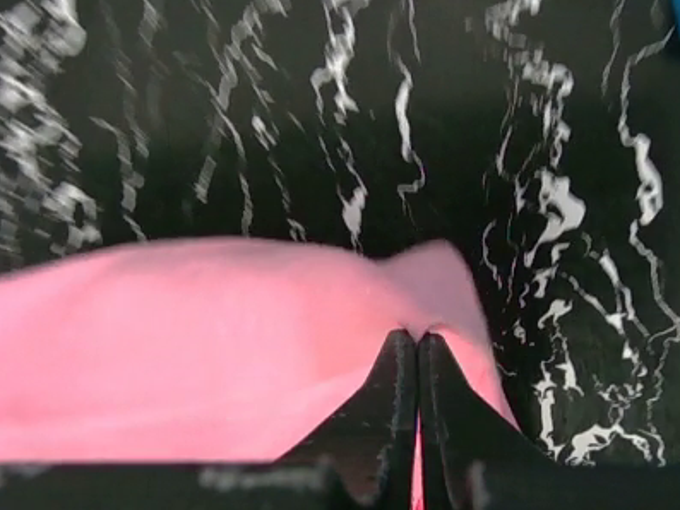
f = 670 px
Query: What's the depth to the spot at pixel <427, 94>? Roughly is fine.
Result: About 41 cm.
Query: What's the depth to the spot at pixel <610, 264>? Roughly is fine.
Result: About 38 cm.
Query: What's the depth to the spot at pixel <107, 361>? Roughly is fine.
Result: About 39 cm.
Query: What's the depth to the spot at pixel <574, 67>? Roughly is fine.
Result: About 40 cm.
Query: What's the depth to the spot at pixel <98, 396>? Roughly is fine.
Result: About 39 cm.
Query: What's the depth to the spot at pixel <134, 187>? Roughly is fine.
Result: About 45 cm.
